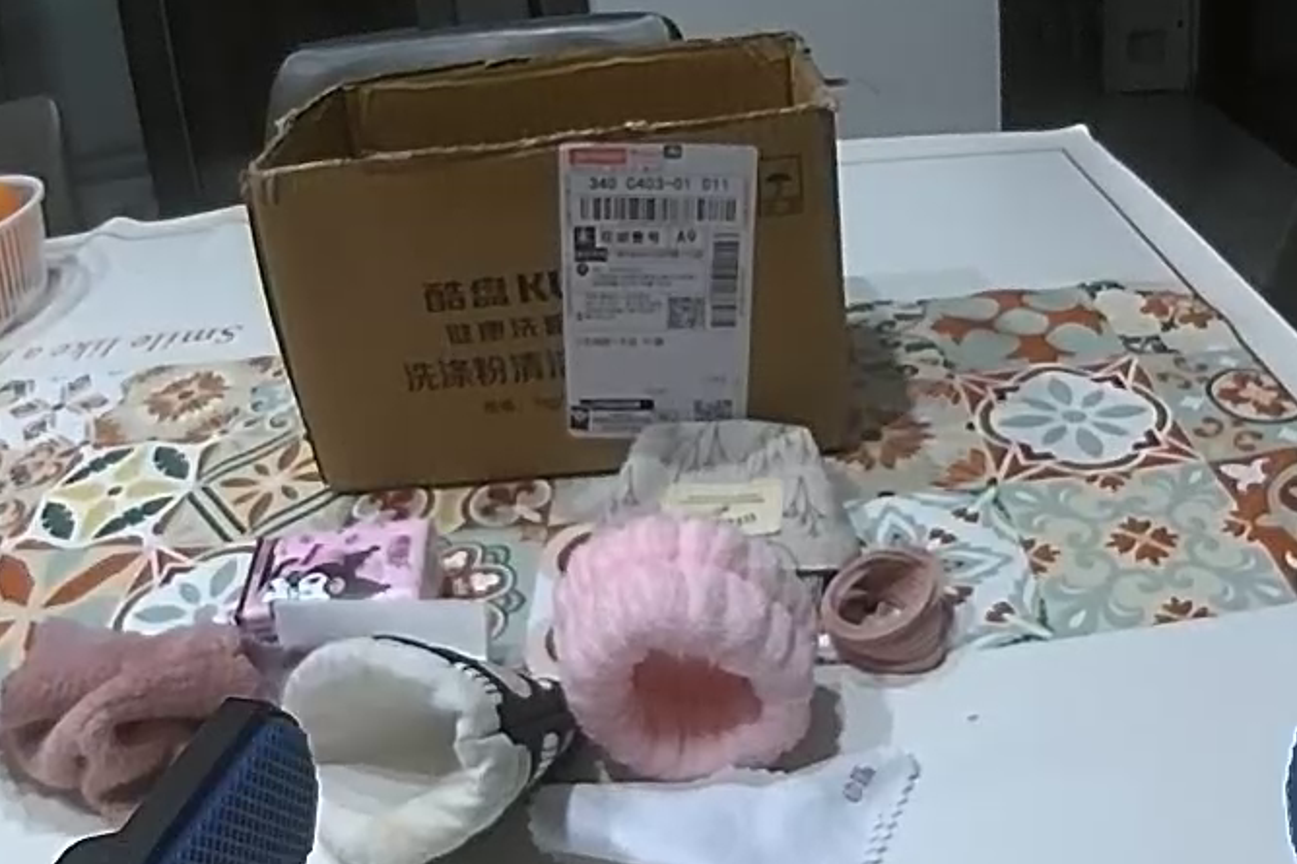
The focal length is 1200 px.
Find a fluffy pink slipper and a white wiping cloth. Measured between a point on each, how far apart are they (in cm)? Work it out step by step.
Fluffy pink slipper: at (678, 616), depth ≈ 31.7 cm
White wiping cloth: at (775, 845), depth ≈ 30.7 cm
Offset across the image ≈ 6.8 cm
Depth offset = 31.7 - 30.7 = 1.0 cm
Straight-line distance = sqrt(offset across the image^2 + depth offset^2) = sqrt(6.8^2 + 1.0^2) = 6.9 cm
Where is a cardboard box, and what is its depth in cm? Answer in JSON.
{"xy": [408, 204], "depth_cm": 43.7}
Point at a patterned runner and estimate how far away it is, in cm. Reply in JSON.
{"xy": [1097, 459], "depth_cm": 49.3}
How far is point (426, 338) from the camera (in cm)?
46.4
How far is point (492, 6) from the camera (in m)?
1.783
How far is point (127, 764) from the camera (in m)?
0.313
